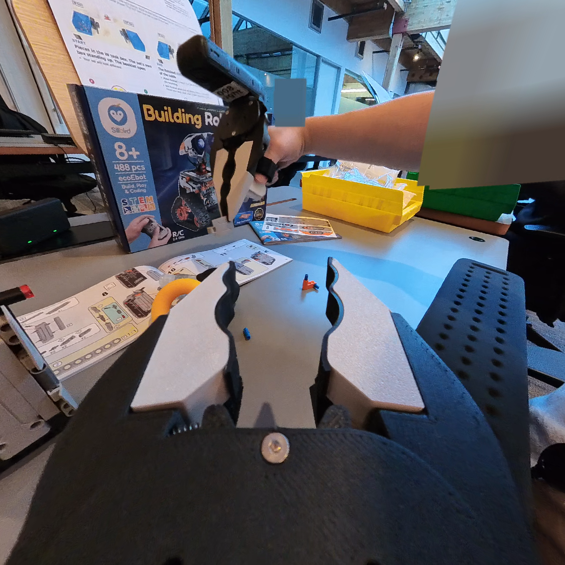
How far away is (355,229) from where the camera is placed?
23.51 inches

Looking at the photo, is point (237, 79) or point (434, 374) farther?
point (237, 79)

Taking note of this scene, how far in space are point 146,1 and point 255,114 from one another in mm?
382

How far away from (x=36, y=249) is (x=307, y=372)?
1.566 ft

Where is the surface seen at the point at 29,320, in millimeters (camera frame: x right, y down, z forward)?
(-274, 42, 256)

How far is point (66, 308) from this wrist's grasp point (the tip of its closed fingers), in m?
0.281

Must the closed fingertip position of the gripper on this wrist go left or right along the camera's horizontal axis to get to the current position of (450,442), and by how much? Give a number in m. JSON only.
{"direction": "right", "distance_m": 0.039}

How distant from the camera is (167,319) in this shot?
0.295ft

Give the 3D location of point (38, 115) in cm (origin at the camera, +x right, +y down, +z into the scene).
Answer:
(-301.5, -205.9, 292.8)

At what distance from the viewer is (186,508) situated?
0.042 metres

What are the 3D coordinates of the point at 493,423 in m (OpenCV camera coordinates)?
(0.159, 0.107, 0.179)

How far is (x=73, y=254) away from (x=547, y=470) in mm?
610

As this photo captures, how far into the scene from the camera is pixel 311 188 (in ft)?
2.168

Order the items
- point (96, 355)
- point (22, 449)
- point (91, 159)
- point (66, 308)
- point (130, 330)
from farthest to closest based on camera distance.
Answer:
point (91, 159), point (66, 308), point (130, 330), point (96, 355), point (22, 449)

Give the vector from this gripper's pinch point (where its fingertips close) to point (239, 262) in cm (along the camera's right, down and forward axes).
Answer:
(-7.2, -2.1, 25.1)

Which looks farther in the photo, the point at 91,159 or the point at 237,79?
the point at 91,159

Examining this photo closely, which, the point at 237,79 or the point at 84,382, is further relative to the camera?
the point at 237,79

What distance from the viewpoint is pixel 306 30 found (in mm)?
4797

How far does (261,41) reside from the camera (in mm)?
4475

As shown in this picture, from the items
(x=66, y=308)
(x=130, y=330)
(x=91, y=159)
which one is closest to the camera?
(x=130, y=330)

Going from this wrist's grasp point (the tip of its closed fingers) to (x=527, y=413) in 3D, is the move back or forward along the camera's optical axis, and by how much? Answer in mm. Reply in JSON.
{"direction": "forward", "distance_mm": 37}

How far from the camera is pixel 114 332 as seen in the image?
9.79 inches

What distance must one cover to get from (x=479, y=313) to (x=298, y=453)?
35.2cm

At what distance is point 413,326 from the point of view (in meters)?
0.300

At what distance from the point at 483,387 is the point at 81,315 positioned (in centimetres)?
40.8

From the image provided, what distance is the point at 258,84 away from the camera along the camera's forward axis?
311 mm

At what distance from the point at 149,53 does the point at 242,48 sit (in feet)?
18.610
